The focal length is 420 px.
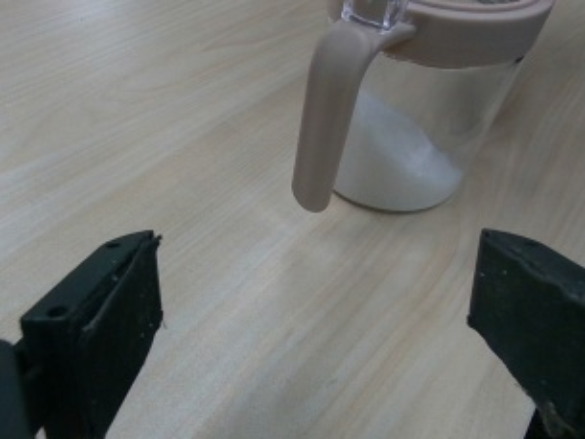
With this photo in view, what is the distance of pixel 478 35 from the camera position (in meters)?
0.132

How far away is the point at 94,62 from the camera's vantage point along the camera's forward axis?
10.68 inches

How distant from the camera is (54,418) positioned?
0.065 m

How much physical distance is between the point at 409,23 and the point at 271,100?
0.450 feet

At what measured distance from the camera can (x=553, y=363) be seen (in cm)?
7.3

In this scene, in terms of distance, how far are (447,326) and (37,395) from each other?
0.475 feet

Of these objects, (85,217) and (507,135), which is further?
(507,135)

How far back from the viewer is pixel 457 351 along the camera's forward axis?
15.8cm

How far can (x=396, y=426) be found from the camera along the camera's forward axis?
0.138 metres

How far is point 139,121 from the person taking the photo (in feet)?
0.767

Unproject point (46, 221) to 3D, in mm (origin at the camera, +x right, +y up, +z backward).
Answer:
(-109, -1, -181)

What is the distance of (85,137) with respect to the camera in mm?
222

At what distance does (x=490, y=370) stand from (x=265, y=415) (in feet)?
0.276

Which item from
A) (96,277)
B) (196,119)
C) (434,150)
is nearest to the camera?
(96,277)

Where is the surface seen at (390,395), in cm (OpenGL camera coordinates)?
(3.4, -6.2, -14.5)

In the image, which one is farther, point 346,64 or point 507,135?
point 507,135

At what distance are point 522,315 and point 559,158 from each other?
20.5cm

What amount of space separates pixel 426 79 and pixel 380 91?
1.7 cm

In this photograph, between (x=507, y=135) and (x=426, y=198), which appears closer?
(x=426, y=198)

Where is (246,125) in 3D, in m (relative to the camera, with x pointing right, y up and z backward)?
(-0.027, 0.054, -0.240)

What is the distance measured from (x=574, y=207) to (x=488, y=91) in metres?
0.100

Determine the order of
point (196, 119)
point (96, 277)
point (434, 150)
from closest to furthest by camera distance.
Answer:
point (96, 277), point (434, 150), point (196, 119)

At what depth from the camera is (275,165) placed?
8.61 inches
